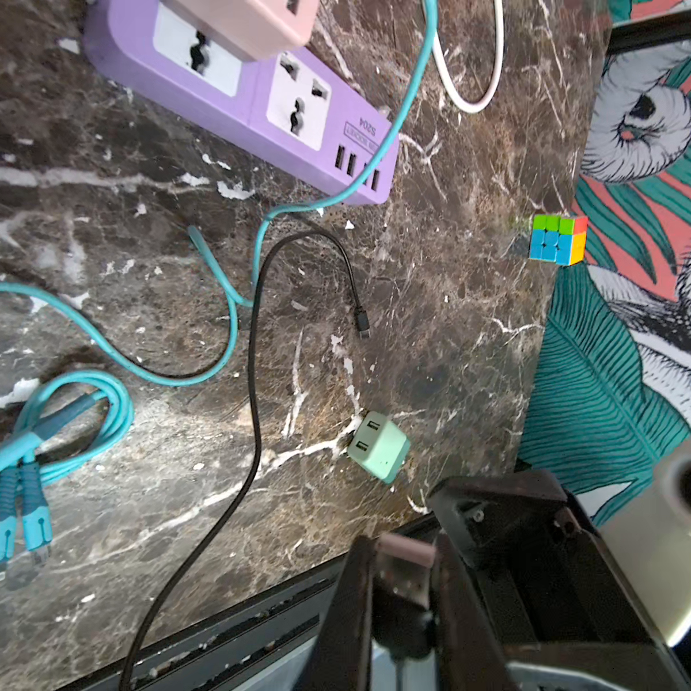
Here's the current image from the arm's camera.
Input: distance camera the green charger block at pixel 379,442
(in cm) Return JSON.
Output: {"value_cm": 31.1}
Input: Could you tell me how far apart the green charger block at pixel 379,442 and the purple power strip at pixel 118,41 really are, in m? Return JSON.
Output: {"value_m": 0.262}
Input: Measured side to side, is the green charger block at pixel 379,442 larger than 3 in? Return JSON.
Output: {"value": false}
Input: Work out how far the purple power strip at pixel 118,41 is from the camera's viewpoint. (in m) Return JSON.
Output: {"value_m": 0.138}
